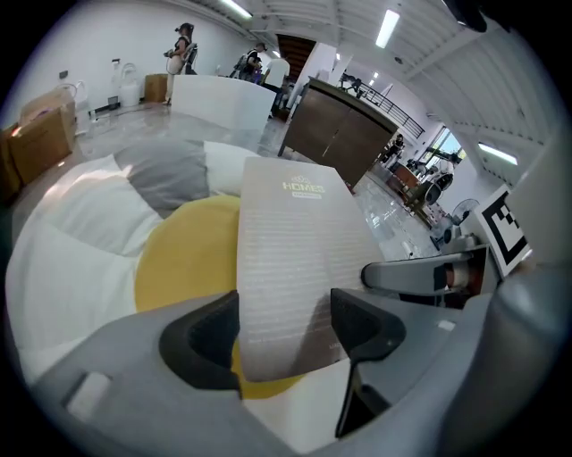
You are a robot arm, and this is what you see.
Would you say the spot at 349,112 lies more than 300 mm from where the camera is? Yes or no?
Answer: yes
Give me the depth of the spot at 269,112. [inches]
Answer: 63.5 in
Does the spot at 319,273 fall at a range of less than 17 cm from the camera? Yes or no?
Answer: yes
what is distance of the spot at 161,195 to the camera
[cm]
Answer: 25.1 cm
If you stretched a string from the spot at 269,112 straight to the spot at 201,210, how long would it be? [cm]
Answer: 216.6 cm
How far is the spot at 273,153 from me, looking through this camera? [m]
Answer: 1.223 m
